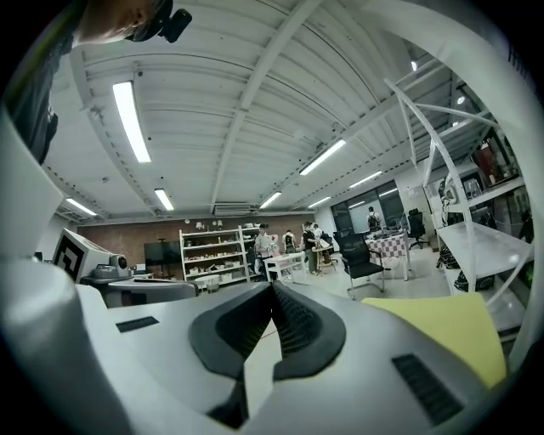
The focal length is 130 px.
Camera distance of the spot at pixel column 196, row 272? Use feet. A rough figure will do.
Answer: 11 feet
What's the distance to the spot at pixel column 168, row 228 from the camera position? Use feet. A rough figure will do.
Answer: 12 feet
Give the range difference of the spot at pixel column 178, row 250 relative to the spot at pixel column 268, row 120. Use feet. A rough figure will do.
Answer: 6 feet
Compared with the spot at pixel column 304, row 149, is the spot at pixel column 308, row 282 farther from the camera? (yes/no)
Answer: Yes
depth from camera for the spot at pixel column 168, row 168
Use feet. A rough figure will do.
Answer: 7 feet
Distance from the spot at pixel column 268, row 120 to the spot at pixel column 168, row 168? Use feet. A rough figure will do.
Answer: 7 feet
